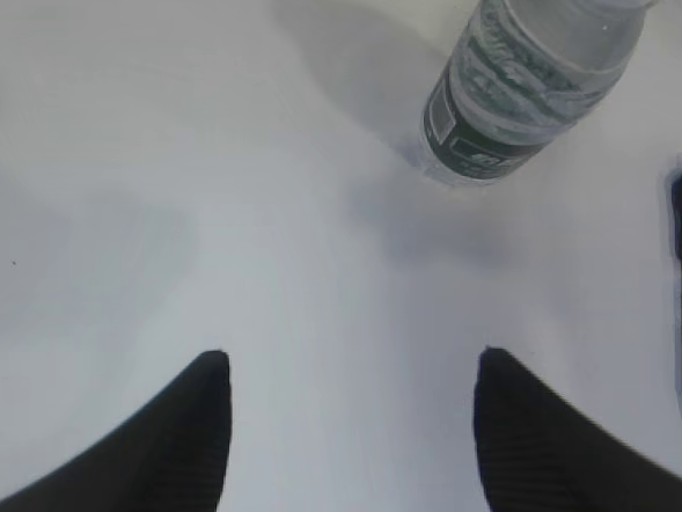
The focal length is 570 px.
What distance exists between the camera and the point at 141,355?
0.917 feet

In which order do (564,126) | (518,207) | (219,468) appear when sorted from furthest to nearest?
(518,207)
(564,126)
(219,468)

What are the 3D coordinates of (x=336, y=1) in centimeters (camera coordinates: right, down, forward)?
(-0.3, -13.8, 30.7)

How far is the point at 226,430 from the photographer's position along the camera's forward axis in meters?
0.116

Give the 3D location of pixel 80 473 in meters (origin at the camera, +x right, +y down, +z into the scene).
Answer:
(-0.034, 0.028, 0.076)

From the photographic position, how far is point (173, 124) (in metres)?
0.294

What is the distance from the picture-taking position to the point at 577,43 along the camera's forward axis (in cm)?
17.5

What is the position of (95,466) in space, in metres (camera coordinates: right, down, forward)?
(-0.033, 0.028, 0.078)

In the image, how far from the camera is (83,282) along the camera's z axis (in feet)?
0.925

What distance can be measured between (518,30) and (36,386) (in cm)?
25.9

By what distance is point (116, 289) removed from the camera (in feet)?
0.927

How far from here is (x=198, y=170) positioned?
0.958 feet

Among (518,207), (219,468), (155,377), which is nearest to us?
(219,468)

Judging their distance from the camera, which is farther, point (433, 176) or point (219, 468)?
point (433, 176)

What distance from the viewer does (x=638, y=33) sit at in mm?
181

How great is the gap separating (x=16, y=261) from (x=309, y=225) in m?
0.144

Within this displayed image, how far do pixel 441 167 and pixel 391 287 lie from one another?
0.065 m

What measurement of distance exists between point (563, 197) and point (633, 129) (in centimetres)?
5.6

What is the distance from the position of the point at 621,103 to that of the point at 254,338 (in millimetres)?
233

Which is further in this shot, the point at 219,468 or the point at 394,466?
the point at 394,466

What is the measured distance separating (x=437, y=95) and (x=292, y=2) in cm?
11.3

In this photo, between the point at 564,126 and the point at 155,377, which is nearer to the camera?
the point at 564,126

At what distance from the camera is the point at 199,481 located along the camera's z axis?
0.326ft
